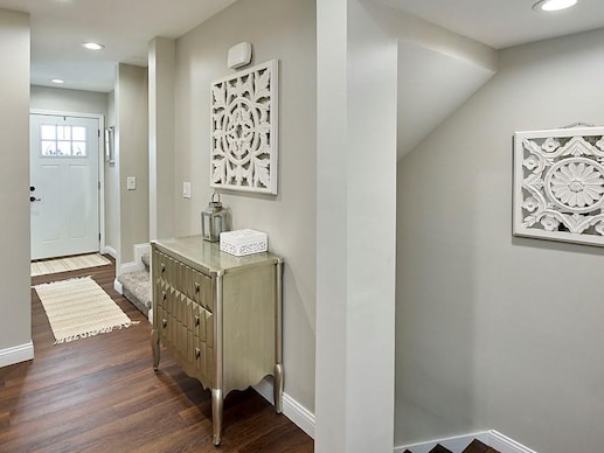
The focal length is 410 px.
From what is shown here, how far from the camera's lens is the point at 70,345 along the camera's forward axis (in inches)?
121

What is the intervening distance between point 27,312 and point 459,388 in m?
2.91

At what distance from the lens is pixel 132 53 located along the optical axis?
12.2ft

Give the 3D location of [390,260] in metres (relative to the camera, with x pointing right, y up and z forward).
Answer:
(0.37, -0.14, 1.73)

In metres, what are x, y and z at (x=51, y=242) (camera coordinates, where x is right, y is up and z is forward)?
(-3.44, -0.22, 5.60)

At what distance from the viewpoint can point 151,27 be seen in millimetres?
2979

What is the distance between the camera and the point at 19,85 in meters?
2.68

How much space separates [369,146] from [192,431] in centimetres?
167

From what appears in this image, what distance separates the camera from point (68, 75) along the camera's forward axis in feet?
15.1

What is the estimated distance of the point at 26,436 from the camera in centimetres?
203

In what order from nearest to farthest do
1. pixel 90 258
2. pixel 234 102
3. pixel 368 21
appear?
pixel 368 21, pixel 234 102, pixel 90 258

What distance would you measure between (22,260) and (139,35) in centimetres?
188

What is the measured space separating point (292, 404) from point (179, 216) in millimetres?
1797

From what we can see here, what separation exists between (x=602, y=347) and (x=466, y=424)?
0.91 meters

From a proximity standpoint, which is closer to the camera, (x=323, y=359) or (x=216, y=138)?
(x=323, y=359)

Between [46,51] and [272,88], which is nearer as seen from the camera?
[272,88]

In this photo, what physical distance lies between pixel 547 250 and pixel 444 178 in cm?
65

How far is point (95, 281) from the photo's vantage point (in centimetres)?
460

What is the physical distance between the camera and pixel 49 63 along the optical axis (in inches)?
160

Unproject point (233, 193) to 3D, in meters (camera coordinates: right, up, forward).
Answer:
(-0.45, 0.22, 2.67)

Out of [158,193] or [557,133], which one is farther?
[158,193]

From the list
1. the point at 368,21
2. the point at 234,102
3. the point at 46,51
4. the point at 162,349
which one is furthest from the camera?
the point at 46,51

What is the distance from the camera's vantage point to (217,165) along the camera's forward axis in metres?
2.72
